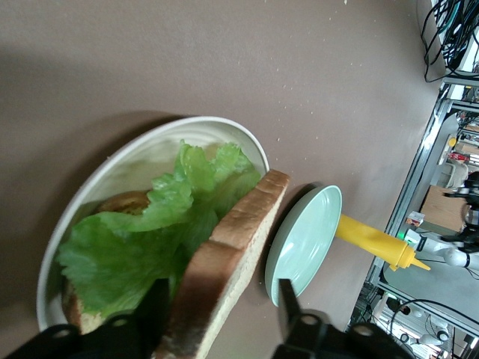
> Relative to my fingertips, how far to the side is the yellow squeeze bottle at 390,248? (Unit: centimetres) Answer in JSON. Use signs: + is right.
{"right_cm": 27.0}
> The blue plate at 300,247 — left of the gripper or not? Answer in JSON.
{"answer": false}
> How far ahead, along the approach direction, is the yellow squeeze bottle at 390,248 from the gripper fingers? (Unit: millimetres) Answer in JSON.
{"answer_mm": 336}
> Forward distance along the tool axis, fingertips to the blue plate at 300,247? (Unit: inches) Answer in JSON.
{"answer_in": 12.3}
